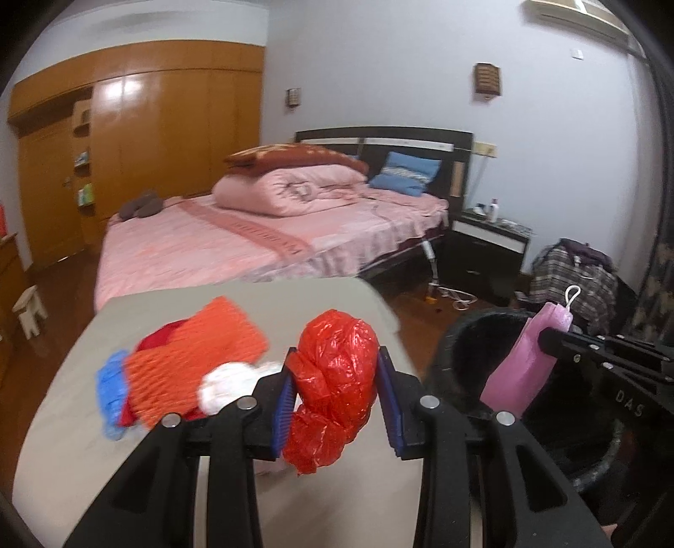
camera range to the spot at (448, 336) = 32.9 centimetres
the spot at (148, 177) camera range = 219.6 centimetres
the spot at (327, 192) camera range = 130.1 centimetres
3D distance between the spot at (448, 336) and the spot at (316, 371) = 28.4 centimetres
depth reading for the spot at (497, 326) = 37.7 centimetres
the spot at (247, 166) depth = 105.4 centimetres
foreground pick, the spot at (316, 371) vs the spot at (256, 316) = the spot at (316, 371)
the spot at (327, 192) ↔ the spot at (148, 177) distance = 245.1 centimetres
